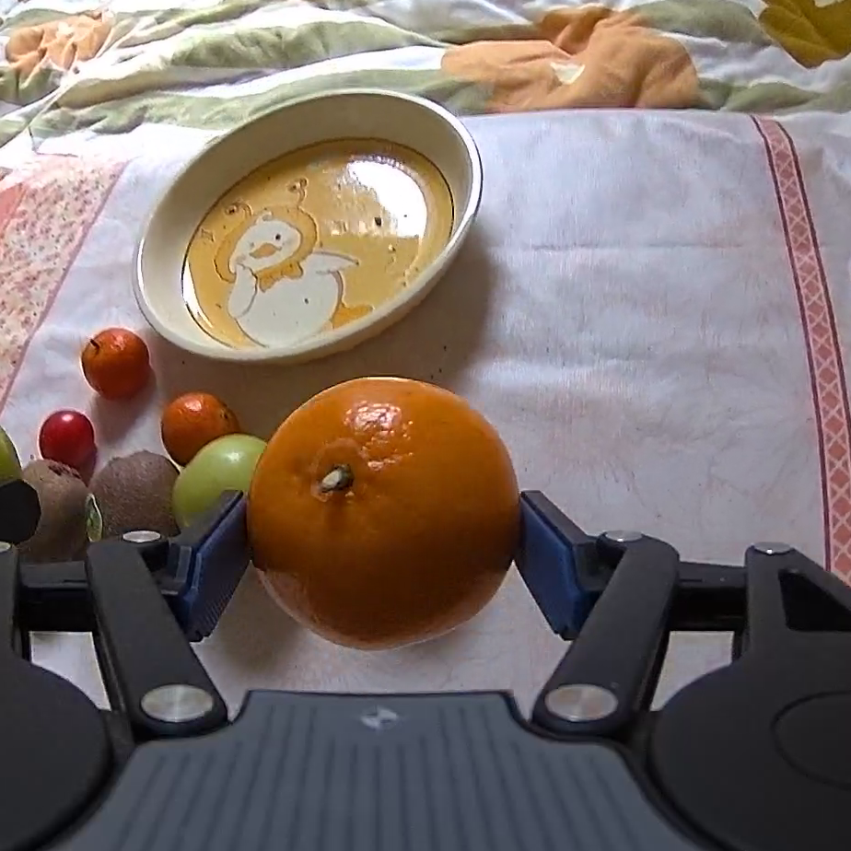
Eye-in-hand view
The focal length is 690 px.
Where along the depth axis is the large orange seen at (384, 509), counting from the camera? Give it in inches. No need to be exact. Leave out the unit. 5
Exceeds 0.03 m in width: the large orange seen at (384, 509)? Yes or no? yes
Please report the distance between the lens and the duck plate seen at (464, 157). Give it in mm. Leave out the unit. 357
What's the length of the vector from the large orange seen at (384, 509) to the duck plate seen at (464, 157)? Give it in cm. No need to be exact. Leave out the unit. 28
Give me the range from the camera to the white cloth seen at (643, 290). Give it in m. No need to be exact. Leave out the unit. 0.32
